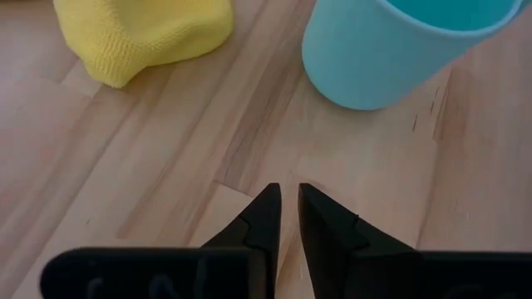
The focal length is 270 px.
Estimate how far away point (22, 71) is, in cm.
16.9
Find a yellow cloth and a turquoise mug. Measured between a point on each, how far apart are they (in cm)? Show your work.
Yellow cloth: at (128, 36), depth ≈ 13.8 cm
Turquoise mug: at (381, 42), depth ≈ 12.1 cm
Gap across the image ≈ 12.4 cm
Depth gap = 13.8 − 12.1 = 1.7 cm
Straight-line distance = √(gap across the image² + depth gap²) = √(12.4² + 1.7²) = 12.5 cm
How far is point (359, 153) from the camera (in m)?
0.186
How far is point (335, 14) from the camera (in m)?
0.133
